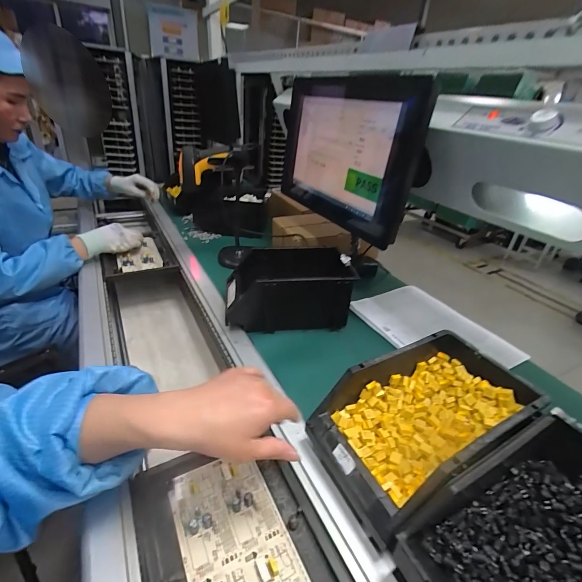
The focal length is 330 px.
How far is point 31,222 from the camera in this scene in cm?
88.1

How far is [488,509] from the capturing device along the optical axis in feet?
1.098

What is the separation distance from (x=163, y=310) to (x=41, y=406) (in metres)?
0.597

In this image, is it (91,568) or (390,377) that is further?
(390,377)

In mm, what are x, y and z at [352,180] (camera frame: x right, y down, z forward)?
(119, -214, 639)

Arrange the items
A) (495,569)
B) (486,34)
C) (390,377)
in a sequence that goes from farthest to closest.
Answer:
(486,34) > (390,377) > (495,569)

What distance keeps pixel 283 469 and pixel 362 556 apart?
0.395 ft

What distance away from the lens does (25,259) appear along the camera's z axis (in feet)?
2.375

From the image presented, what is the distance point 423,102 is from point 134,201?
4.347 ft

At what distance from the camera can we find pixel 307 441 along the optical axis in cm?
44.0

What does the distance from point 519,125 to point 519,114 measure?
1.6cm

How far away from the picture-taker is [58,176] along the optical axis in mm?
1009

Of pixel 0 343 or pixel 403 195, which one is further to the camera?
pixel 0 343

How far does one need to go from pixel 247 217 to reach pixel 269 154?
80.1 cm

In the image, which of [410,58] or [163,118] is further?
[163,118]

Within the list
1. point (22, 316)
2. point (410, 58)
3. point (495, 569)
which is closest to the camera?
point (495, 569)

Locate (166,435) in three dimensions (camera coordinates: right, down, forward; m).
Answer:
(-0.111, 0.129, 0.295)

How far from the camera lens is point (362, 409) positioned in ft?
1.434

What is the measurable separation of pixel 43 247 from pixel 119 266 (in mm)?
159

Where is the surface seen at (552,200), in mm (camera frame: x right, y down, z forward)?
(367, -128, 464)

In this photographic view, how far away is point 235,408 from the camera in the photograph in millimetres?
311

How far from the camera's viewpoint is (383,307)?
2.507 ft

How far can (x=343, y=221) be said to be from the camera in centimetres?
69.6
